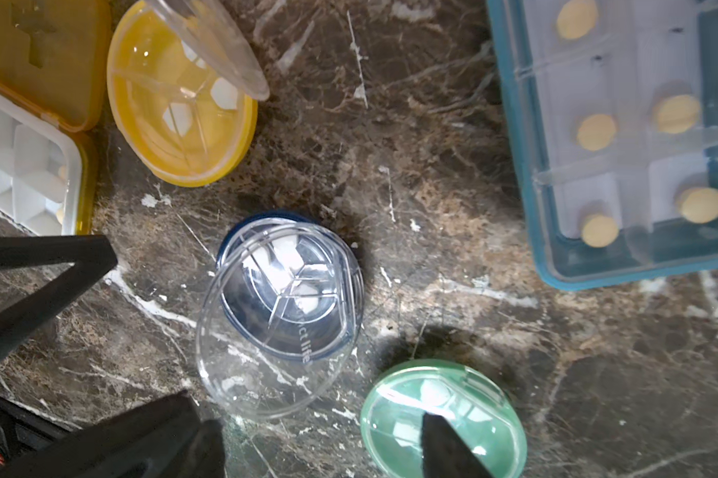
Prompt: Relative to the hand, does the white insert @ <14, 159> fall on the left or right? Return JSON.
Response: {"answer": "left"}

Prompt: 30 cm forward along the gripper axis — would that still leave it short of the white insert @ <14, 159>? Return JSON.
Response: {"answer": false}

